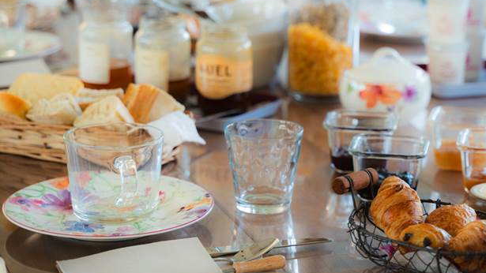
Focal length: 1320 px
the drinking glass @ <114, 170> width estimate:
0.10 meters
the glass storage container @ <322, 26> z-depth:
1.95 meters
